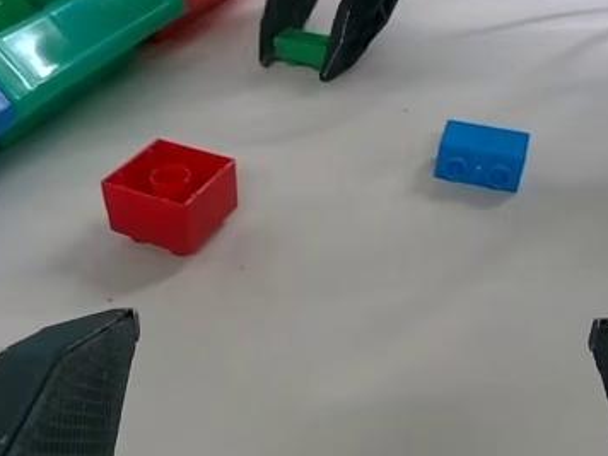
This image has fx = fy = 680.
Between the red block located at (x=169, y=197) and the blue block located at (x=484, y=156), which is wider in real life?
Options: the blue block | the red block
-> the red block
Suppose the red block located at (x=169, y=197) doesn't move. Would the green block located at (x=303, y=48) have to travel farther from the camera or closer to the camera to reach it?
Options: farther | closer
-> closer
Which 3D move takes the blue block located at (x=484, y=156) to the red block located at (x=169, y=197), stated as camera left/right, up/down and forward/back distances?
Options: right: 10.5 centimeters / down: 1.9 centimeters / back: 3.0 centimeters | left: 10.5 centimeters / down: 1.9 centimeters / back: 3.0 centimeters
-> left: 10.5 centimeters / down: 1.9 centimeters / back: 3.0 centimeters
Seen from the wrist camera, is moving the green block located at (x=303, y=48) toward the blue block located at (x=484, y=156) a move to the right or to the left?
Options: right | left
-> right
